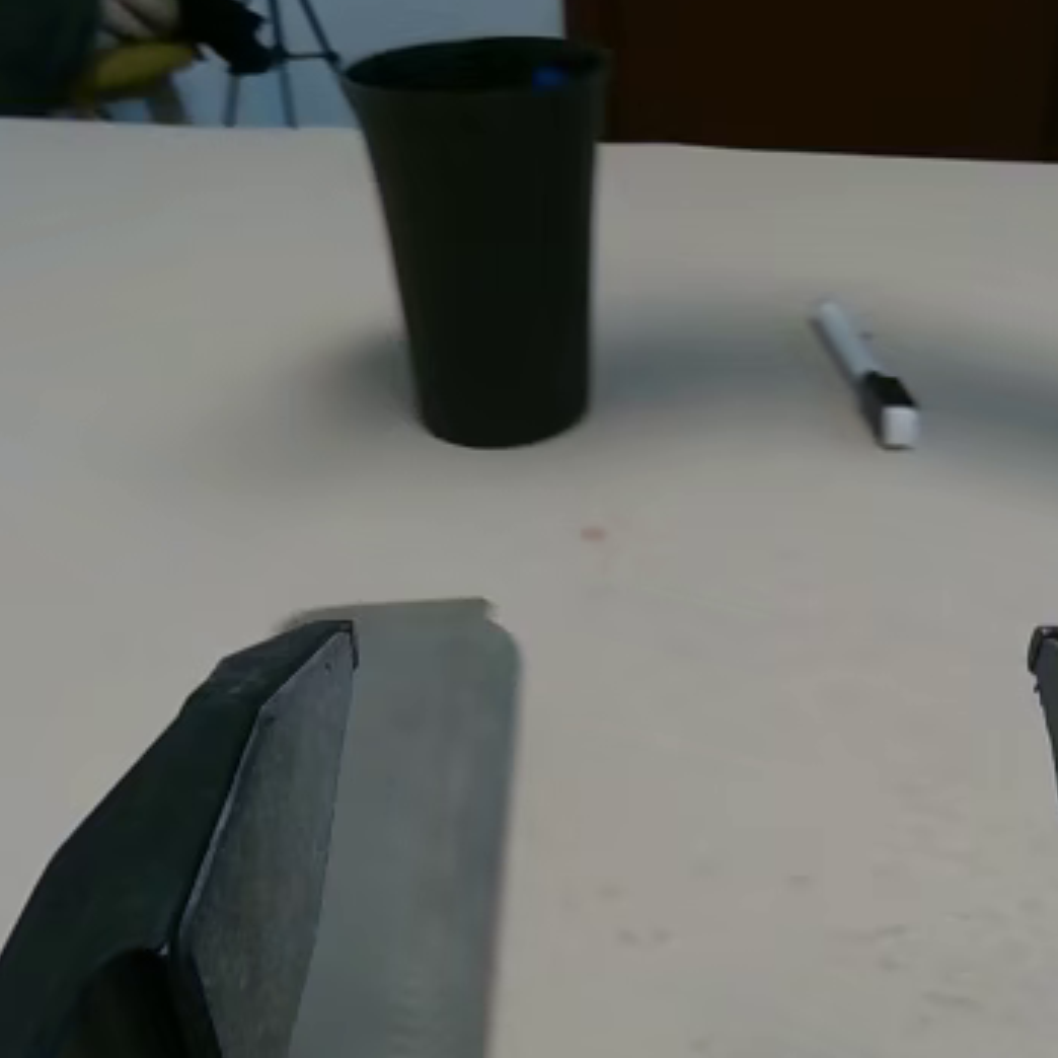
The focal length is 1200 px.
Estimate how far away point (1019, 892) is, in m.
0.230
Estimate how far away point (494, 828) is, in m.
0.240
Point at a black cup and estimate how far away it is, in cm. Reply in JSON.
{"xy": [481, 126], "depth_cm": 32.3}
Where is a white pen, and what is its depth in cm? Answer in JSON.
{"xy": [889, 405], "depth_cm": 37.6}
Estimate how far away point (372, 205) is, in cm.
62.1
